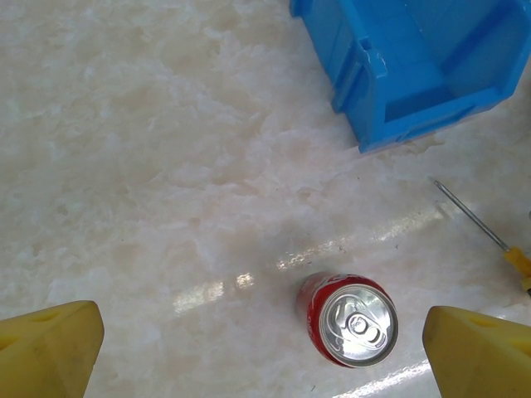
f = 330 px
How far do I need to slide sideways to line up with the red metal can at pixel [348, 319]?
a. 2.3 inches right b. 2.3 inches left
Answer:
a.
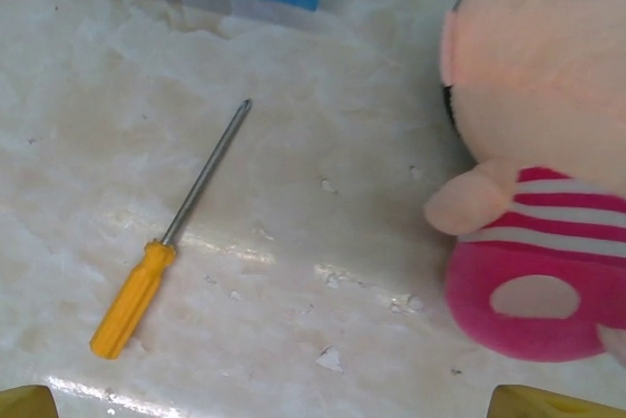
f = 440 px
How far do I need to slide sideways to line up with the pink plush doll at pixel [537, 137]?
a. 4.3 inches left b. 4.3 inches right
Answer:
b.
